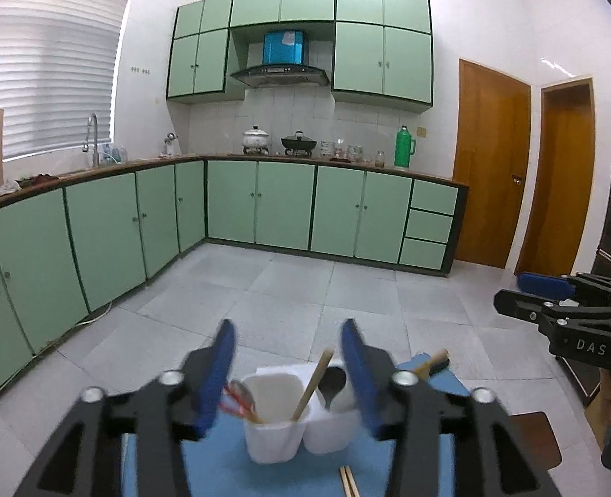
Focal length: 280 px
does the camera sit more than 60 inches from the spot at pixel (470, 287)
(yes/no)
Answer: Yes.
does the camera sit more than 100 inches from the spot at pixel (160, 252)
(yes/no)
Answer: No.
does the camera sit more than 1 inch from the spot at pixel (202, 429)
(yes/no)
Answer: Yes.
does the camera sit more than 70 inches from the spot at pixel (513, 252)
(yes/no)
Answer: Yes.
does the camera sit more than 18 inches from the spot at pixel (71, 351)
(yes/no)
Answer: Yes.
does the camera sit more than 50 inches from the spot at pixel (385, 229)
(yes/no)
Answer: Yes.
